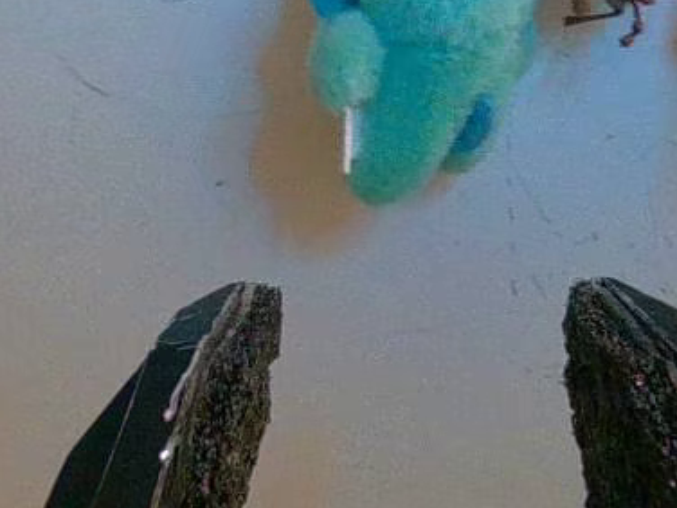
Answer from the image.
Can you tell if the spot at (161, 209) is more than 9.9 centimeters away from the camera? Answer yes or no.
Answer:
Yes.
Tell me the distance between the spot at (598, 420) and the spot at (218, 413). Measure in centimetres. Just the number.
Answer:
4.9
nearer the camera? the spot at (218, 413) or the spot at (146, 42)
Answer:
spot at (218, 413)
